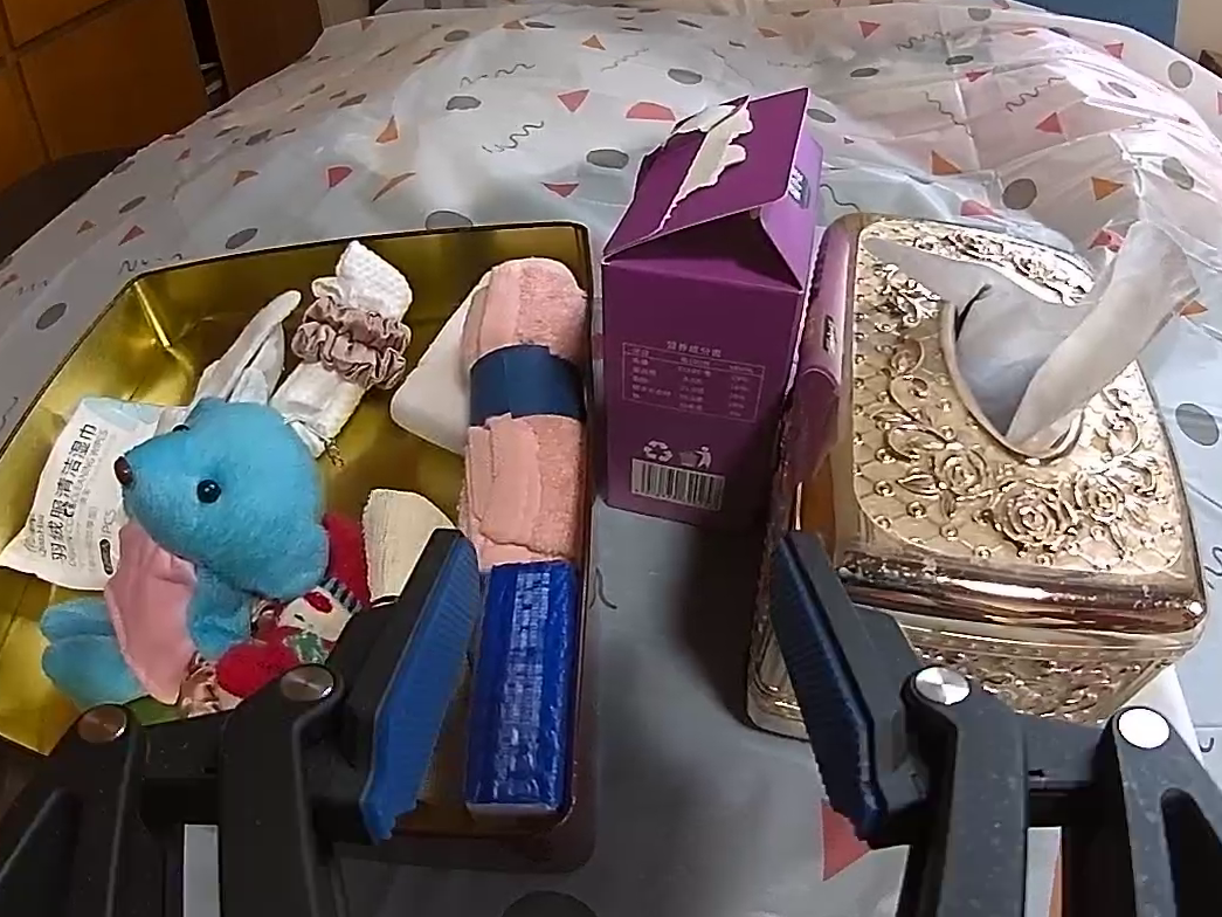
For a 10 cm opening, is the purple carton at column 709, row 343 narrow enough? yes
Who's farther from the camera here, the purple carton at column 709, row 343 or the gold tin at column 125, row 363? the gold tin
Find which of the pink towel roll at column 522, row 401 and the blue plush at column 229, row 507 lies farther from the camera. the pink towel roll
